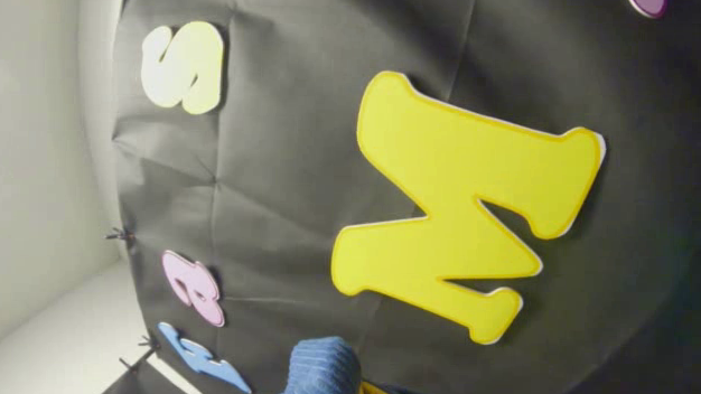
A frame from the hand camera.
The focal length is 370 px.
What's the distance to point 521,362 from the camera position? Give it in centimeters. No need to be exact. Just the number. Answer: 44
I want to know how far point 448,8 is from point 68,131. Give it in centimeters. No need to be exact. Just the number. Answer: 184
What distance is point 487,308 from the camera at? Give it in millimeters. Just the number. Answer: 440
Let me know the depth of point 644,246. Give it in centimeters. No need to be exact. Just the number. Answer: 32
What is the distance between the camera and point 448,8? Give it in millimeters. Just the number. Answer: 359
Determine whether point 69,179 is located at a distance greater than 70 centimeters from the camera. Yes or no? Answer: yes
